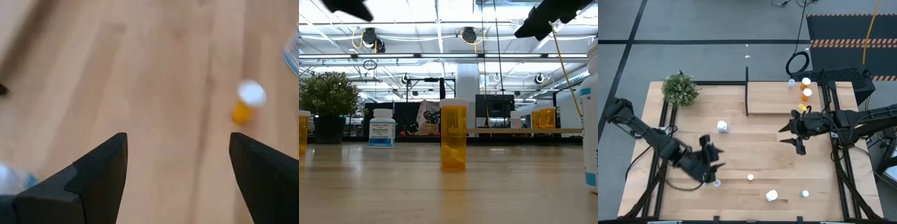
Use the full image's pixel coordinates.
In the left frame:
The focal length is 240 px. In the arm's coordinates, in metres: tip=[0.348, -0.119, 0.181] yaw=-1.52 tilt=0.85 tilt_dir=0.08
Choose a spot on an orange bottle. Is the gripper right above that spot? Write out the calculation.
Orange bottle: pixel (245, 102)
Where the gripper would land: (171, 198)
Gap right in the picture ≈ 0.080 m
Gap up in the picture ≈ 0.086 m
Picture right, in the arm's axes = (cos(yaw), sin(yaw)) = (cos(-1.52), sin(-1.52)) = (0.051, -0.999)
Picture up, in the arm's axes = (-sin(yaw), cos(yaw)) = (0.999, 0.051)
Move = gap right × picture right + gap up × picture up = 0.080 × (0.051, -0.999) + 0.086 × (0.999, 0.051) = (0.090, -0.076) m
Target = tip + move = (0.348, -0.119) + (0.090, -0.076) = (0.438, -0.195) m
Length of the move = √(0.090² + (-0.076)²) = 0.118 m
Lined up (within 0.02 m)? 0.118 ≥ 0.02, so no
